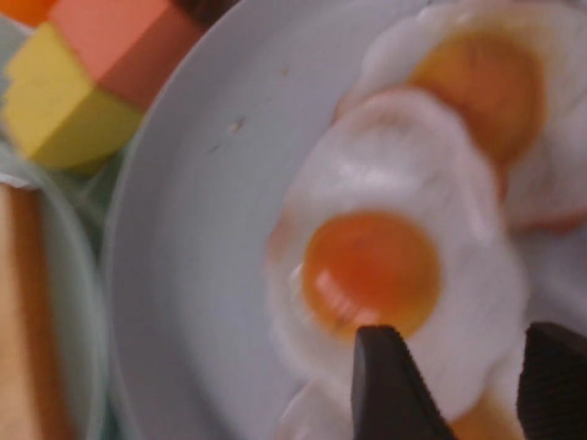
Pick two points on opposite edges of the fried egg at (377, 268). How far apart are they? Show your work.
Actual size ≈ 7.0 cm
Edges: (267, 301), (504, 230)
Size in pixels = √((504 − 267)² + (301 − 230)²) = 247 px
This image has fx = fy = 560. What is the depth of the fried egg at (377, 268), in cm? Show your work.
Depth = focal length × actual size / size in pixels = 560 × 7.0 / 247 = 15.9 cm
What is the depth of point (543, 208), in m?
0.156
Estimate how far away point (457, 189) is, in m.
0.149
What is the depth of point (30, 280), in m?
0.218
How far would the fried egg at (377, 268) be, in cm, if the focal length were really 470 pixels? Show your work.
Depth = focal length × actual size / size in pixels = 470 × 7.0 / 247 = 13.3 cm
